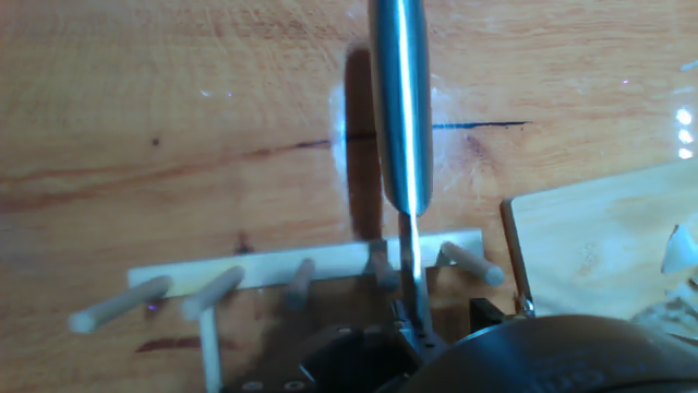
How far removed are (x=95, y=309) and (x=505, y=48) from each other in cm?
30.5

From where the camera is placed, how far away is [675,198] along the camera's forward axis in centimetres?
29.9

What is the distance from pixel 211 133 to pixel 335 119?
78 millimetres

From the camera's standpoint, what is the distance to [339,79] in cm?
31.2

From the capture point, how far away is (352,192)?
0.313 m

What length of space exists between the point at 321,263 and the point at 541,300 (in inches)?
5.35

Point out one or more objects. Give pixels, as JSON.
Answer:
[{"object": "steel knife", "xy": [398, 109]}]

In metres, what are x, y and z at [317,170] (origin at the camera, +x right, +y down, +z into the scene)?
(-0.024, -0.018, 0.312)

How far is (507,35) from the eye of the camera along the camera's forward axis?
31.4cm

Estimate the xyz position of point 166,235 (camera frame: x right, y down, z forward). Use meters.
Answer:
(-0.119, 0.023, 0.310)

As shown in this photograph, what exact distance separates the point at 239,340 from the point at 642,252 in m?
0.254

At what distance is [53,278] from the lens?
309 millimetres

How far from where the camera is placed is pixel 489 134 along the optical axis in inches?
12.36

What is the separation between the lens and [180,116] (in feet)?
1.015

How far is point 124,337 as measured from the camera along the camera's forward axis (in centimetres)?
31.0
